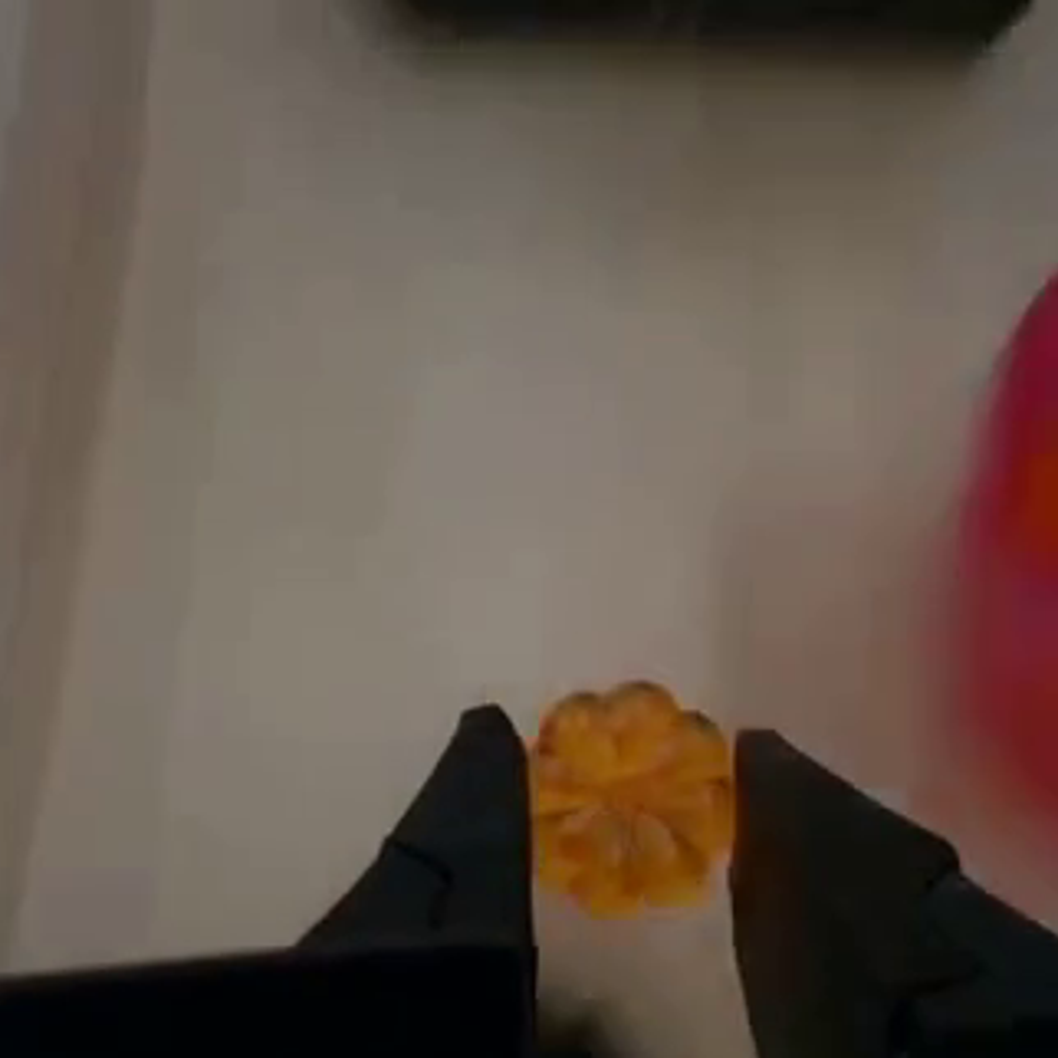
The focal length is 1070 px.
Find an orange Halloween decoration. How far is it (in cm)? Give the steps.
Pixel: (632, 757)
Opposite edges: (628, 684), (638, 904)
Span in pixels = √((638 − 628)² + (904 − 684)²) = 220 px
Actual span ≈ 2.2 cm
Distance from the camera = focal length × actual span ÷ span in pixels = 1070 × 2.2 ÷ 220 = 10.7 cm
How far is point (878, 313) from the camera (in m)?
0.197
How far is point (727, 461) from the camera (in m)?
0.187
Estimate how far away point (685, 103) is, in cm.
21.2
